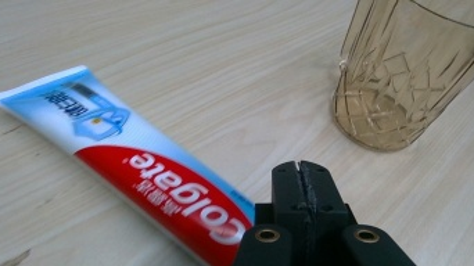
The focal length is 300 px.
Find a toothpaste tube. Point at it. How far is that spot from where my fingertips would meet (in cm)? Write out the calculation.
Where the fingertips would meet: pixel (297, 186), depth ≈ 11.4 cm
Toothpaste tube: pixel (68, 107), depth ≈ 17.4 cm
Ahead = object depth - fingertip depth = 17.4 - 11.4 = 6.0 cm
Right of the fingertips ≈ -12.8 cm
Down from the fingertips ≈ -4.2 cm
Total distance = √(ahead² + right² + down²) = √(6.0² + (-12.8)² + (-4.2)²) = 14.7 cm
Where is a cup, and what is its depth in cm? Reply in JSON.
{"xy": [422, 45], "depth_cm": 15.3}
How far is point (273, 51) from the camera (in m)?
0.266
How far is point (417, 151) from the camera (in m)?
0.228
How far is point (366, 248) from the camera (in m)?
0.067
